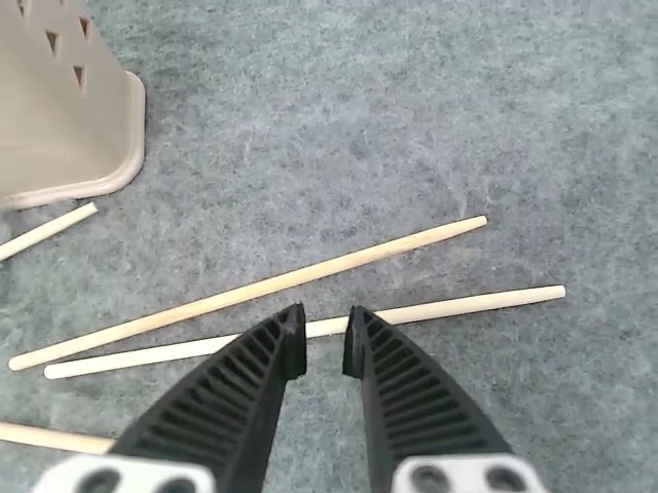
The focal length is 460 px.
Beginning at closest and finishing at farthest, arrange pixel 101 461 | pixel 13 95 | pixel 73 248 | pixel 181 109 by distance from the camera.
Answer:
pixel 101 461 < pixel 13 95 < pixel 73 248 < pixel 181 109

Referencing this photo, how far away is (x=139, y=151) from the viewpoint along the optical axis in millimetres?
210

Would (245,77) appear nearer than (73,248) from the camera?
No

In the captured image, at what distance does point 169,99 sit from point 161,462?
0.20m

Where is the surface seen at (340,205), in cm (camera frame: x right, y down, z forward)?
(0.0, -1.8, 19.4)

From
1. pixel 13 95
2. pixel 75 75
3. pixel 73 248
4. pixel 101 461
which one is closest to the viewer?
pixel 101 461

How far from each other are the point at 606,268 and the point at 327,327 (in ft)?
0.35

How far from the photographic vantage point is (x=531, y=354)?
16.3 cm

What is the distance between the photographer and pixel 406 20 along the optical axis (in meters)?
0.23

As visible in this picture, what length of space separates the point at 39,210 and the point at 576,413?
230 mm

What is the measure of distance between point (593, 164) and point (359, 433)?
0.14 m

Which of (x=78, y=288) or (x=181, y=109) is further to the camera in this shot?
(x=181, y=109)

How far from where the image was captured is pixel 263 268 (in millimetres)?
187

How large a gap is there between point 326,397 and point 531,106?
0.497 feet

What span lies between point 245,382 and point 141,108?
170 millimetres

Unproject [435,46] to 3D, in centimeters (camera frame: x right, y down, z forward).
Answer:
(4.6, -9.7, 22.5)

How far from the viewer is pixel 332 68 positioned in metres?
0.23

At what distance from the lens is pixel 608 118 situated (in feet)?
0.65

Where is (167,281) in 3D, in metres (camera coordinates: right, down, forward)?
(-0.070, 0.014, 0.188)

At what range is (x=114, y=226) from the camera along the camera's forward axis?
20.0cm

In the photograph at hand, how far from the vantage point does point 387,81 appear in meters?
0.22

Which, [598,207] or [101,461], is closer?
[101,461]

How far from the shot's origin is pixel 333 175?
0.659ft
